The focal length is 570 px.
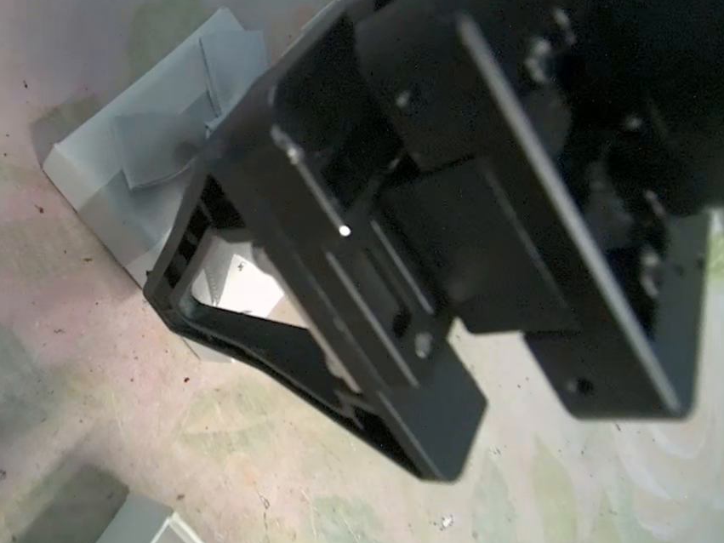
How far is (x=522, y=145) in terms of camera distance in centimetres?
7.7

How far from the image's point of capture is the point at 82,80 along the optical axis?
6.00 inches

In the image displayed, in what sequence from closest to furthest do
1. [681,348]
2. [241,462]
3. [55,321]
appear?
1. [681,348]
2. [55,321]
3. [241,462]

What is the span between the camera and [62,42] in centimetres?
15.0

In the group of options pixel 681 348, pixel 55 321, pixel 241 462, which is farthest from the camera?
pixel 241 462

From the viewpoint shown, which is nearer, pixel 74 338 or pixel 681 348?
pixel 681 348

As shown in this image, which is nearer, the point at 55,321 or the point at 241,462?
the point at 55,321

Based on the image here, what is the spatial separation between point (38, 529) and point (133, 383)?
42mm

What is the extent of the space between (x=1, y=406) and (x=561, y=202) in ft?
0.424

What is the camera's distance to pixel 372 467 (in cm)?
20.4

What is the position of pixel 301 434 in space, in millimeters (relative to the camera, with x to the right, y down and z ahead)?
(-21, 49, 188)

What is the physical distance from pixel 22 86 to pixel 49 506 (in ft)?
0.355

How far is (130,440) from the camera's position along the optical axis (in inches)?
5.91

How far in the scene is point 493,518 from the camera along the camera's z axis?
0.238m

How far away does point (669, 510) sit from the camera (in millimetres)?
308

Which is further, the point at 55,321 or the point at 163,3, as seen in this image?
the point at 163,3

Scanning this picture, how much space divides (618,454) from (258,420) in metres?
0.176

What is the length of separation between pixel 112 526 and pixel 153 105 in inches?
4.21

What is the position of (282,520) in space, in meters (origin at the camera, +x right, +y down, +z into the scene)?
(-0.025, 0.071, 0.179)

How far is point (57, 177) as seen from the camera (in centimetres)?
14.0

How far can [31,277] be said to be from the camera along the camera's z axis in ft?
0.448

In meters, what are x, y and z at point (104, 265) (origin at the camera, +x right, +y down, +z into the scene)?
(-0.073, -0.001, 0.151)

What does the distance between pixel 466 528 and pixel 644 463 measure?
10.8 centimetres
